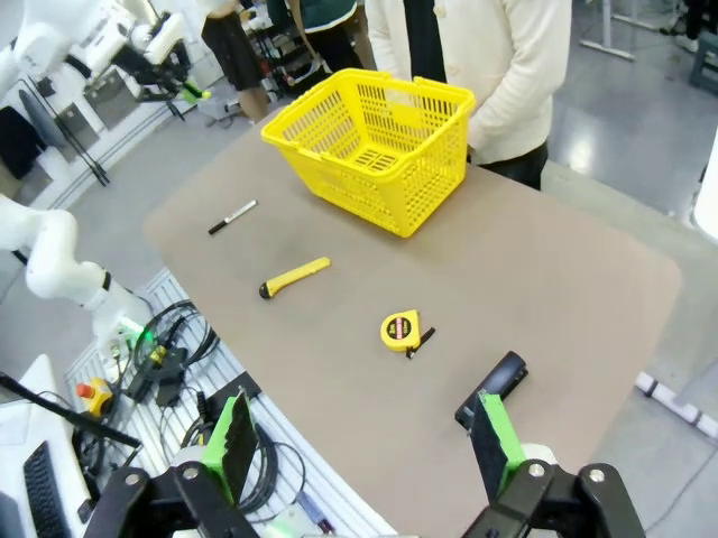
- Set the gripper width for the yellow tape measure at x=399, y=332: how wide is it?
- roughly 0.058 metres
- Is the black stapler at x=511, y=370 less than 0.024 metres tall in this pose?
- no
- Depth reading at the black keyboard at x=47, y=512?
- The black keyboard at x=47, y=512 sits about 0.652 metres away.
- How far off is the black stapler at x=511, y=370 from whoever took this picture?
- I'd estimate 0.489 metres.
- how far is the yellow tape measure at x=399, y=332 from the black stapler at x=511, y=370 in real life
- Around 0.183 metres.
